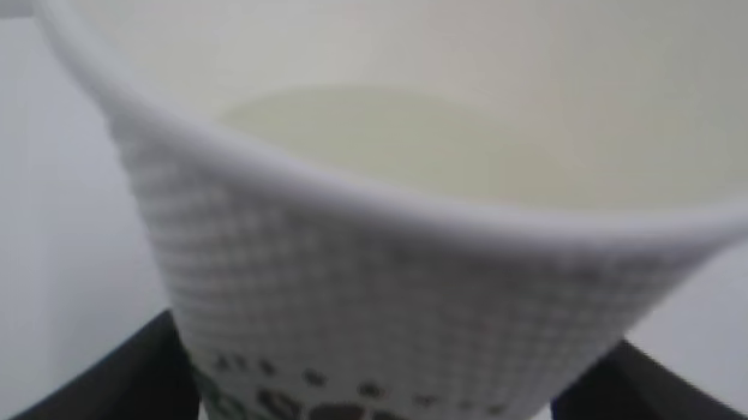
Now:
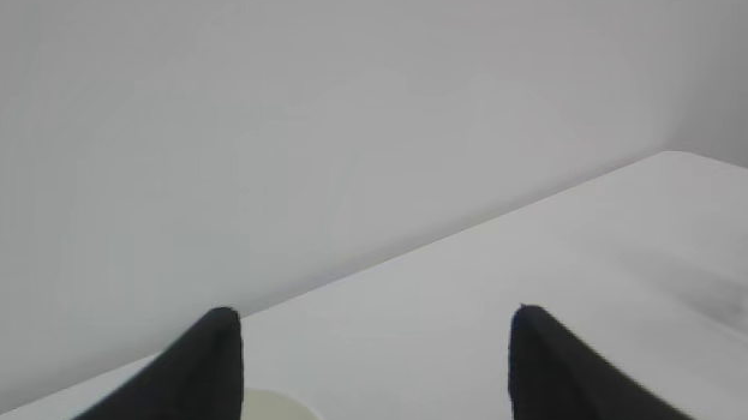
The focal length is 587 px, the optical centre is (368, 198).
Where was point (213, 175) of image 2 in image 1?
out of view
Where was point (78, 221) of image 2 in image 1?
out of view
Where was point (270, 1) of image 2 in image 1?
out of view
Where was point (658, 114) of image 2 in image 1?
out of view
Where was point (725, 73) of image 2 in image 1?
out of view
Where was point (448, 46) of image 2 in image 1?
out of view
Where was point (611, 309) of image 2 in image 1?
out of view
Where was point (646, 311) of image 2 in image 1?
out of view
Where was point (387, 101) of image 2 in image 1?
out of view
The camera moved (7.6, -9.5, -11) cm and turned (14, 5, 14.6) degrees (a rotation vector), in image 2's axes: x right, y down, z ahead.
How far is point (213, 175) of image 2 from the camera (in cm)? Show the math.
Same point in image 1: out of view, so can't triangulate
Estimated depth ≈ 43.9 cm
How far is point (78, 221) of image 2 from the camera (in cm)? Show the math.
Same point in image 1: out of view, so can't triangulate
Estimated depth ≈ 39.2 cm
